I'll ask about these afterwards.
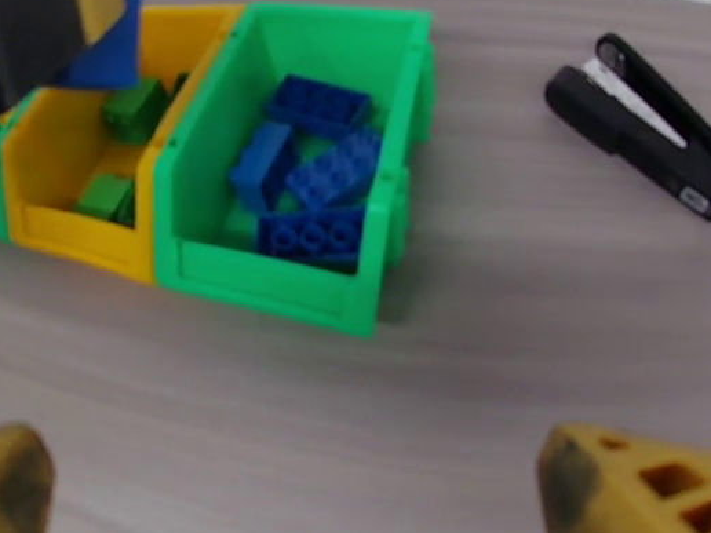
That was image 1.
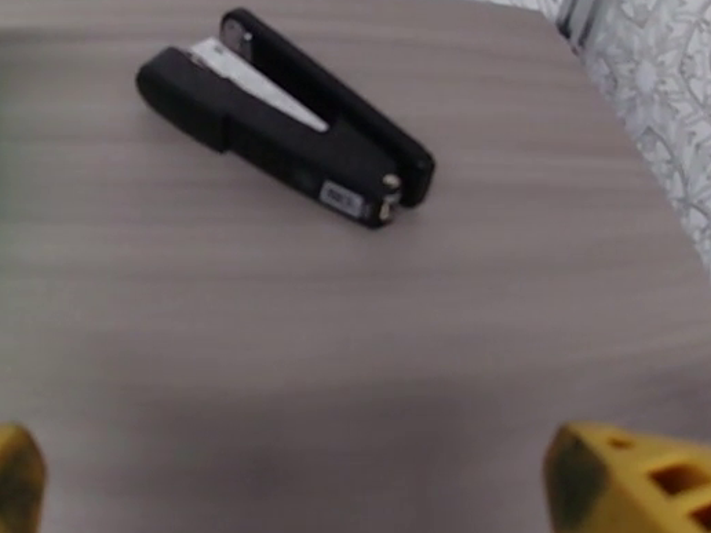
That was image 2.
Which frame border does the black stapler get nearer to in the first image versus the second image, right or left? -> Right
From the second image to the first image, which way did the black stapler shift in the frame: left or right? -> Right
